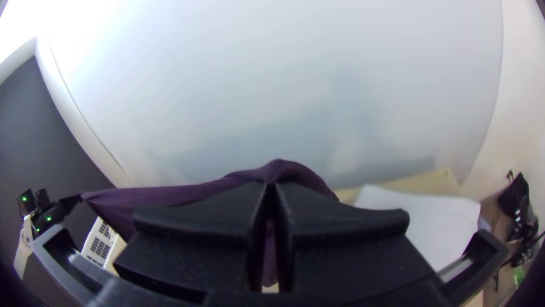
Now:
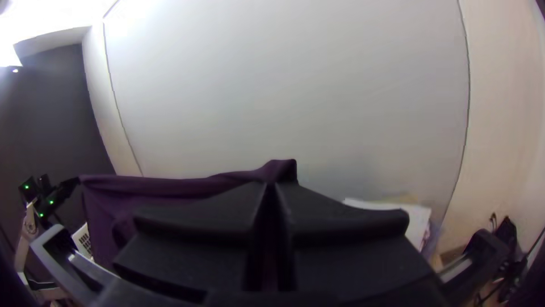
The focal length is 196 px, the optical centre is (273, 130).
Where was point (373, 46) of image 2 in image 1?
out of view
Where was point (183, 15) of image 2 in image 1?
out of view
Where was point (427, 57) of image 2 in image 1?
out of view
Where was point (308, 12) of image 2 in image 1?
out of view
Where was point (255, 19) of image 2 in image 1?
out of view
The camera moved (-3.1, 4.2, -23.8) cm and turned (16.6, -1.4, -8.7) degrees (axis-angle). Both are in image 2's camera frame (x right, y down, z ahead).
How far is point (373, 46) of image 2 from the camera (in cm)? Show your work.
Match in image 1: out of view, so can't triangulate
Estimated depth ≈ 45.0 cm
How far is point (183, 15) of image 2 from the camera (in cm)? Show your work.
Match in image 1: out of view, so can't triangulate
Estimated depth ≈ 57.6 cm
